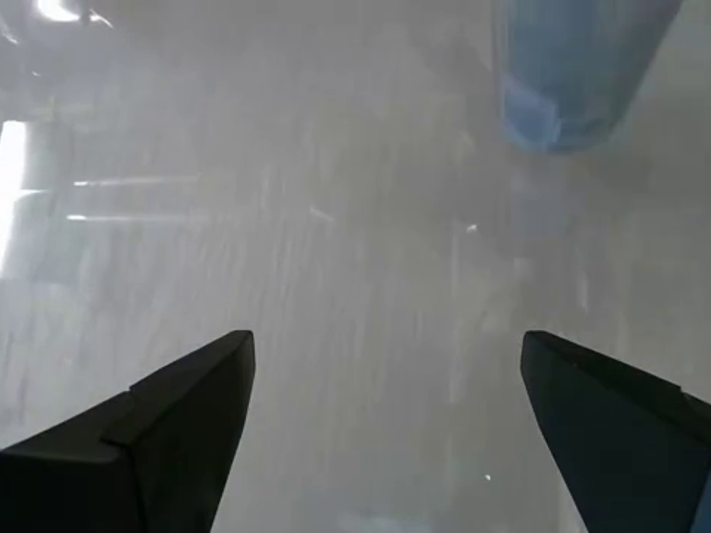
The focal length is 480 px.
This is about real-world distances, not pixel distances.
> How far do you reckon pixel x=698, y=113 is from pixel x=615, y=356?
5 inches
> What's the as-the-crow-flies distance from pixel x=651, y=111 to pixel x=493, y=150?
3 inches
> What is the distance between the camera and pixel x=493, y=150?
9 inches
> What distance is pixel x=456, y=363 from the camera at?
9 inches
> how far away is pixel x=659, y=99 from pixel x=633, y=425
8 inches
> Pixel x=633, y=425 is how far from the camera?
3 inches
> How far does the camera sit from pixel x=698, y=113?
8 inches
